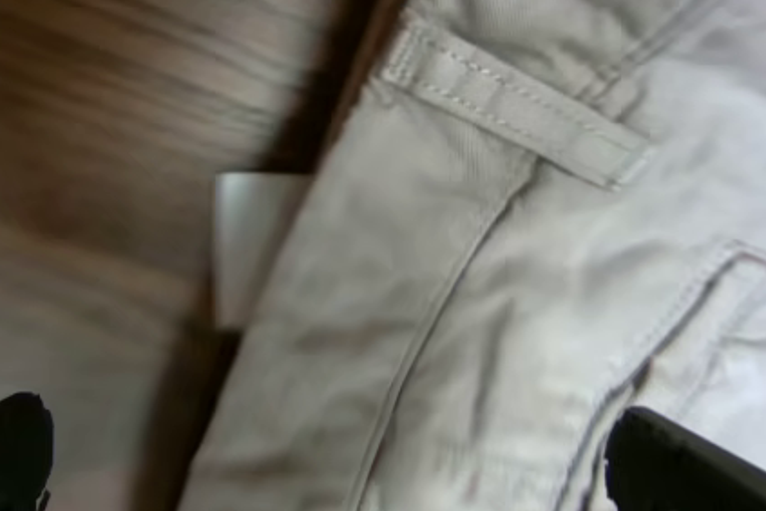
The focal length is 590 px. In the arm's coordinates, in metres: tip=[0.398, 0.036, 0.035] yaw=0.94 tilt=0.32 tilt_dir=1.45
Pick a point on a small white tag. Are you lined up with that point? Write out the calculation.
Small white tag: pixel (241, 245)
Going straight down, the gripper lands at: (277, 313)
Gap right in the image ≈ -0.007 m
Gap up in the image ≈ 0.015 m
Image right, in the arm's axes = (cos(yaw), sin(yaw)) = (cos(0.94), sin(0.94)) = (0.590, 0.808)
Image up, in the arm's axes = (-sin(yaw), cos(yaw)) = (-0.808, 0.590)
Move = gap right × image right + gap up × image up = -0.007 × (0.590, 0.808) + 0.015 × (-0.808, 0.590) = (-0.016, 0.003) m
New position = tip + move = (0.398, 0.036) + (-0.016, 0.003) = (0.382, 0.039) m
Distance to move = √((-0.016)² + 0.003²) = 0.016 m
Lined up (within 0.02 m)? 0.016 < 0.02, so yes
